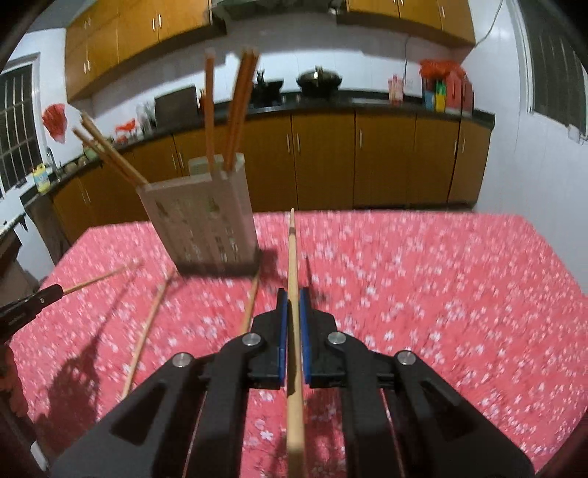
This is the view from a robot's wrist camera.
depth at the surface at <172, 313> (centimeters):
25.0
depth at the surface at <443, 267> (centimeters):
27.8
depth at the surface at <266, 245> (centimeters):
35.0
